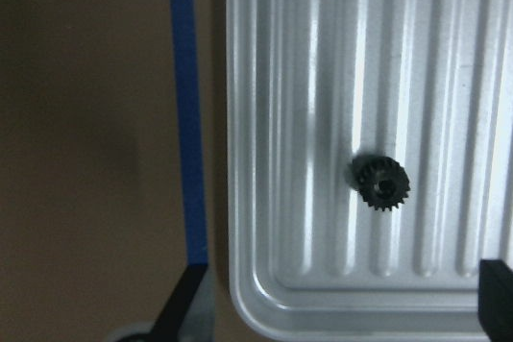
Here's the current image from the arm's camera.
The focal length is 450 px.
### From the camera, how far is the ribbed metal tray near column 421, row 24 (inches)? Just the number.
7.4

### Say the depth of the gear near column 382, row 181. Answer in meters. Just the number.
0.194

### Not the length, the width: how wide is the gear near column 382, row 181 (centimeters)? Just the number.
2.1

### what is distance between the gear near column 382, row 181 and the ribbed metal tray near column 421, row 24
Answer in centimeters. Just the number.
6.9

